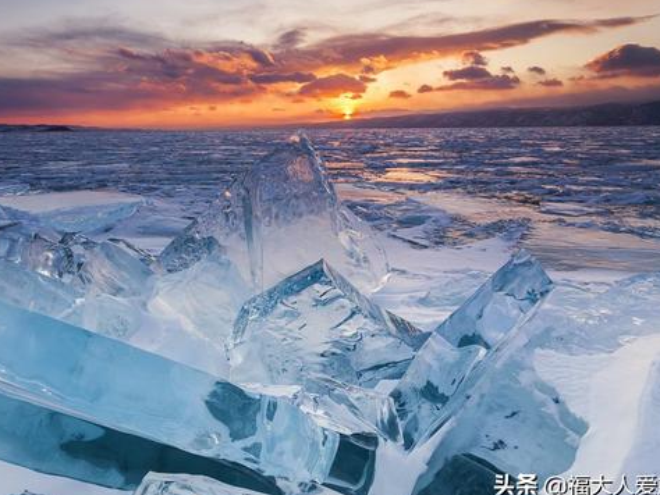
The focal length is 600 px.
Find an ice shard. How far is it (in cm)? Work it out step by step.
Position in the image: (281, 224)
Edges: (178, 235), (371, 232)
Apparent size = sqrt((371 - 178)^2 + (235 - 232)^2) = 193 px
Actual size ≈ 70.0 cm
Depth = focal length * actual size / apparent size = 600 * 70.0 / 193 = 217.6 cm
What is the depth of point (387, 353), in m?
1.518
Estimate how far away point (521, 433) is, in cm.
120.5
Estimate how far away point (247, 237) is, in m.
2.069
